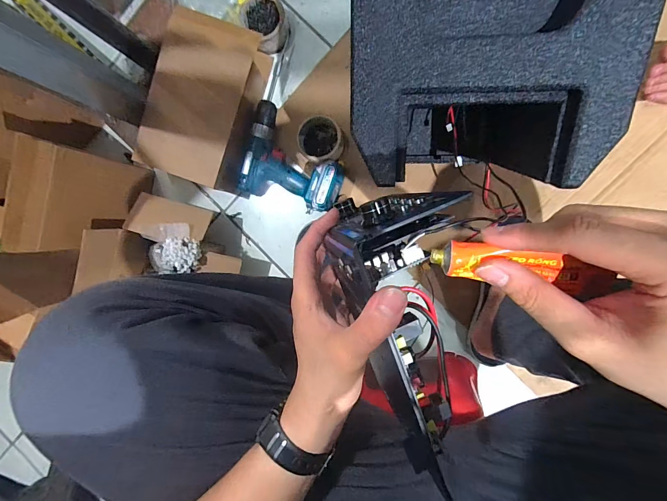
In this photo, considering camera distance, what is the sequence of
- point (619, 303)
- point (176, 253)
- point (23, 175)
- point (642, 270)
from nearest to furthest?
1. point (642, 270)
2. point (619, 303)
3. point (23, 175)
4. point (176, 253)

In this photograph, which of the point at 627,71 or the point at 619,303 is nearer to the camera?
the point at 619,303

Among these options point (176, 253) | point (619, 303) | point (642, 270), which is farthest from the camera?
point (176, 253)

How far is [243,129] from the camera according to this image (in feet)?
2.080

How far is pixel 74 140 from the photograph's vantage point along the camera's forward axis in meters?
0.712

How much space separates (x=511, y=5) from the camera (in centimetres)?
27.8

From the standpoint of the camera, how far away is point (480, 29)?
288mm

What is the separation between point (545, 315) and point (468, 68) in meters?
0.238

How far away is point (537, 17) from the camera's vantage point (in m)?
0.277

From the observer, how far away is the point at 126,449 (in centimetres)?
24.1

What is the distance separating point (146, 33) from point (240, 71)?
28.7cm

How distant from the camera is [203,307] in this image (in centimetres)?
31.3

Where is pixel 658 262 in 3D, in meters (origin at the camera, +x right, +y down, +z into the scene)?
(0.135, 0.005, 0.138)

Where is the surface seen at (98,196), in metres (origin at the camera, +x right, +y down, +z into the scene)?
(-0.426, -0.099, 0.603)

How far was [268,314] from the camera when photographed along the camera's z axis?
14.44 inches

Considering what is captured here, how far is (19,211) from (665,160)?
1054 mm

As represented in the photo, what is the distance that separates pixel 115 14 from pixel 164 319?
2.477 feet

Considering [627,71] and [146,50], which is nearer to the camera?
[627,71]

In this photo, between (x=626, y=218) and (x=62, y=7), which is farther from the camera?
(x=62, y=7)

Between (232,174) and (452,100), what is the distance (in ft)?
1.503

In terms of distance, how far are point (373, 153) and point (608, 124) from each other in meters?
0.207

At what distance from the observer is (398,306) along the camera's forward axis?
0.636ft

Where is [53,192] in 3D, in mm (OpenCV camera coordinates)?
(-439, -91, 520)
